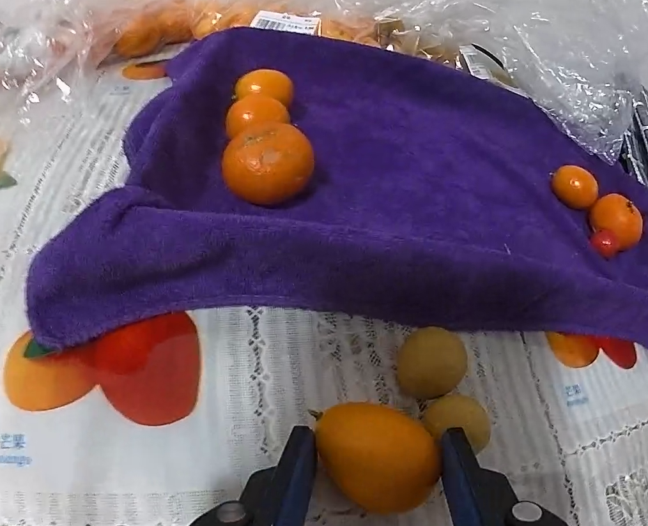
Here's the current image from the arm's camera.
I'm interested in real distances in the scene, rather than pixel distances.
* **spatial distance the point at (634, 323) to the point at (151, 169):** 0.258 m
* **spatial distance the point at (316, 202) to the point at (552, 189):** 0.183 m
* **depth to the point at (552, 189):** 0.253 m
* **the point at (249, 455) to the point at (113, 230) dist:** 0.088 m
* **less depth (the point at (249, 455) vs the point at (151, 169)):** the point at (249, 455)
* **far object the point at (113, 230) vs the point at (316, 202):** the point at (316, 202)
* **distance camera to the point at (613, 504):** 0.119 m
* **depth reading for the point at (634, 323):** 0.174 m
